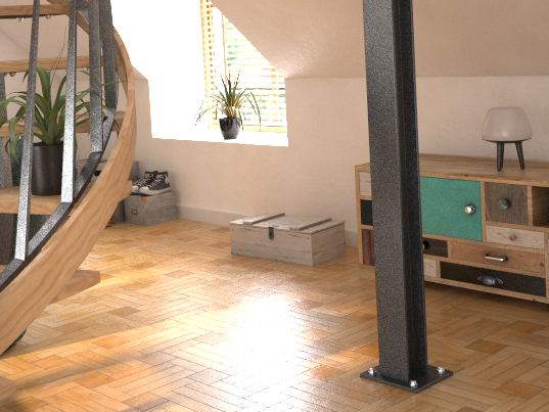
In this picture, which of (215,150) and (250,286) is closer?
(250,286)

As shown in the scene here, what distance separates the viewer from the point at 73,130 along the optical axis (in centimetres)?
280

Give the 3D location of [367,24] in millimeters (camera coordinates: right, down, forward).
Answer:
(358, -698, 3479)

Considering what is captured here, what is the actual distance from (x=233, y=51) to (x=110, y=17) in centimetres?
421

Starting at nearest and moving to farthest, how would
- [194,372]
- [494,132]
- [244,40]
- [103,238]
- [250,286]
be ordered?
[194,372]
[494,132]
[250,286]
[103,238]
[244,40]

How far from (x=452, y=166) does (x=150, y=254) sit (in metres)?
2.10

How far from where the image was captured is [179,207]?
707 cm

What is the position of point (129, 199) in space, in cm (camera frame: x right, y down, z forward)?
(-111, -4, 691)

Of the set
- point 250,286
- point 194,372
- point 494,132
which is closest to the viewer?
point 194,372

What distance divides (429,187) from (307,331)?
1.03 metres

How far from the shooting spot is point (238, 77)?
22.3 ft

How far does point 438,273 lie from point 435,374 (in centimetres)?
117

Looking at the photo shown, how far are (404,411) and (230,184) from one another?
343 cm

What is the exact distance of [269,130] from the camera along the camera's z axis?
7123mm

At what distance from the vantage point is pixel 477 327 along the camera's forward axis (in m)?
4.32

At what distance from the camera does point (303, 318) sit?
4.53 m

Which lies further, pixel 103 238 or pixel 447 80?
pixel 103 238

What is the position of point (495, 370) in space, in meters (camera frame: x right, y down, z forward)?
(0.87, 0.64, 3.80)

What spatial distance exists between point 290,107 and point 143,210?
1468 mm

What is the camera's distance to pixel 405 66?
3.55m

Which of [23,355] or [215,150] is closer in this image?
[23,355]

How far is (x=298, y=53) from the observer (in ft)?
18.8

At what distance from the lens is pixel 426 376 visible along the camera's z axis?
146 inches
